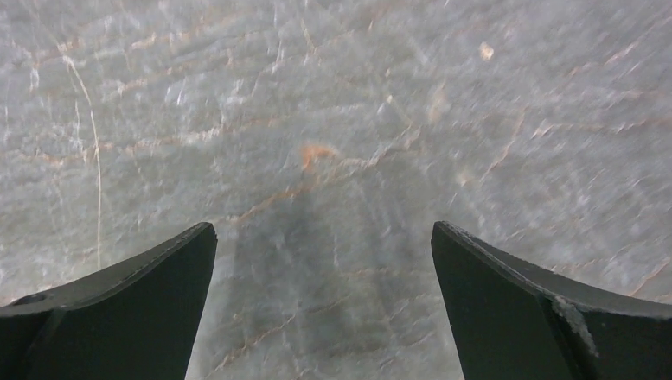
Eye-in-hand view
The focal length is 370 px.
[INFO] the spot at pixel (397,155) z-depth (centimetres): 20.0
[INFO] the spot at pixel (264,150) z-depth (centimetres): 19.0
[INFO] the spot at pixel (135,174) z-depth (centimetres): 17.9
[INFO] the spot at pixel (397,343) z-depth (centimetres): 17.5
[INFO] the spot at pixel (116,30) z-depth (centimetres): 19.7
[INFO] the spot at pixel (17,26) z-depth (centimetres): 19.0
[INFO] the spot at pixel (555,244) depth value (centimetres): 19.9
